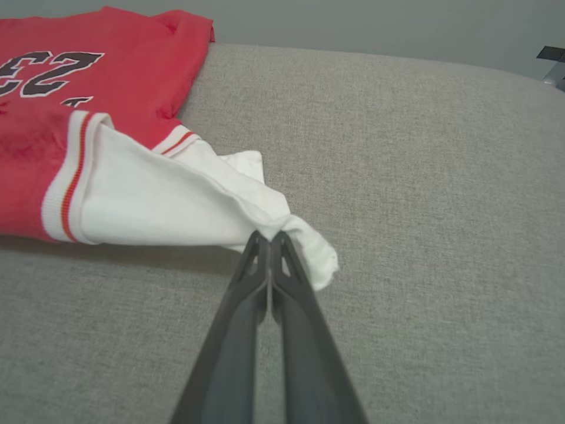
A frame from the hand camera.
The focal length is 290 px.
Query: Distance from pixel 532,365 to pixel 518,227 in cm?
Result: Pixel 532,365 lies at a distance from pixel 518,227 of about 8.3 centimeters.
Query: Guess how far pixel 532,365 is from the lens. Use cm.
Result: The camera's distance to pixel 532,365 comes out to 14.9 centimeters.
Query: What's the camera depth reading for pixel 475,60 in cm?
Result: The distance from the camera to pixel 475,60 is 48.8 centimeters.
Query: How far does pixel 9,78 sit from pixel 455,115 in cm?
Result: Pixel 9,78 lies at a distance from pixel 455,115 of about 36.7 centimeters.
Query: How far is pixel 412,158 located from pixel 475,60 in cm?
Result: The distance separating pixel 412,158 and pixel 475,60 is roughly 41.4 centimeters.
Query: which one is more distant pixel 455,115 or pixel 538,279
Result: Between pixel 538,279 and pixel 455,115, the one that lies farther from the camera is pixel 455,115.
